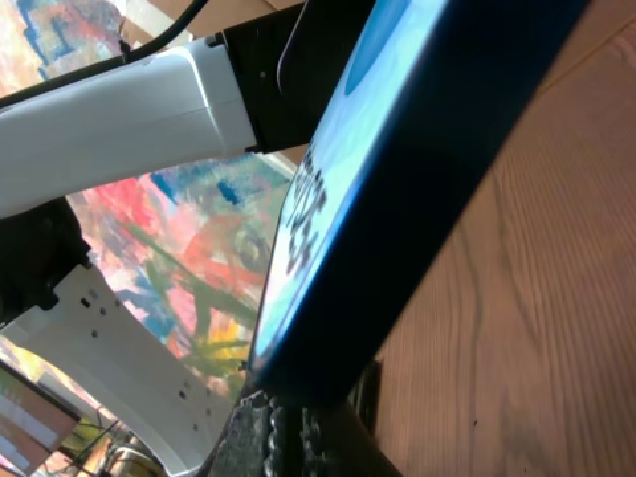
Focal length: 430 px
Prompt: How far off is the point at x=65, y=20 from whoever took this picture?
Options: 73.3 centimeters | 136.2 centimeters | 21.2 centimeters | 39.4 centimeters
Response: 73.3 centimeters

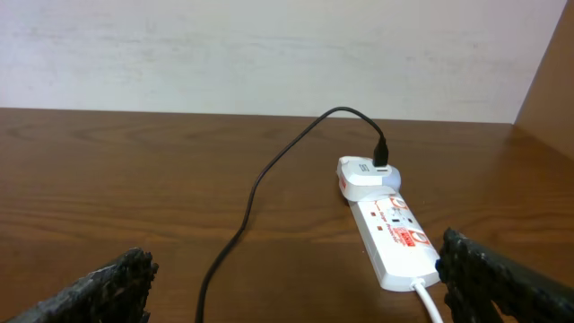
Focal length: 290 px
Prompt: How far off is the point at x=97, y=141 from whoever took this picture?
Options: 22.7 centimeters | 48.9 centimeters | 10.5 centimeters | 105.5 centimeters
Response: 48.9 centimeters

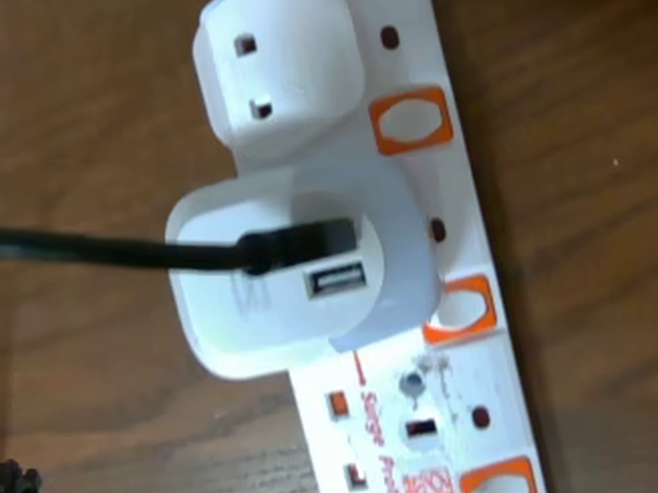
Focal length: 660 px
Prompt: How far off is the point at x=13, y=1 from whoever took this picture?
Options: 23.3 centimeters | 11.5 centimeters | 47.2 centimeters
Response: 23.3 centimeters

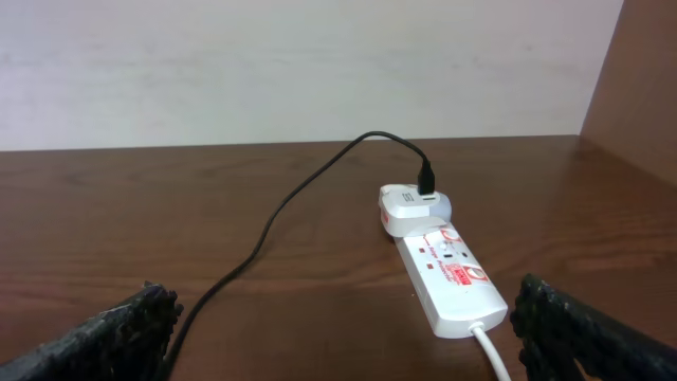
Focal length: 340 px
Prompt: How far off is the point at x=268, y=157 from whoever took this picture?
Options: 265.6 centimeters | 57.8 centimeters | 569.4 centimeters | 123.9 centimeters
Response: 57.8 centimeters

